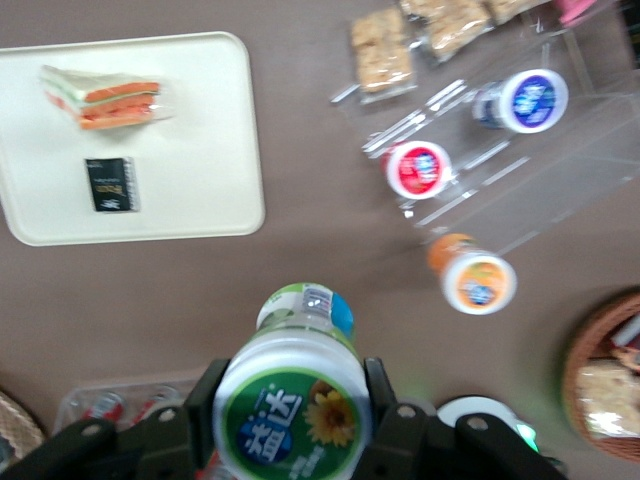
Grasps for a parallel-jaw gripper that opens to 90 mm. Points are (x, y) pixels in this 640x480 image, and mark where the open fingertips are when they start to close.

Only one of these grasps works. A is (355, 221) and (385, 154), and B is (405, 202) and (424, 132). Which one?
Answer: B

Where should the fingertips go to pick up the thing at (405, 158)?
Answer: [[393, 199], [430, 132]]

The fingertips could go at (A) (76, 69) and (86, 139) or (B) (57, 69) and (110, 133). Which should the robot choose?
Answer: A

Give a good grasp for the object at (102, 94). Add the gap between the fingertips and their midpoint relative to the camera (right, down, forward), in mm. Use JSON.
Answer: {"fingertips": [[79, 138], [89, 63]], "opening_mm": 89, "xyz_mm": [-287, -166, 457]}

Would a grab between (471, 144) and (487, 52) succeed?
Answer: No

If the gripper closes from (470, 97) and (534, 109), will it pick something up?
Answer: No

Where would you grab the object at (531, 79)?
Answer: [[518, 62], [519, 142]]

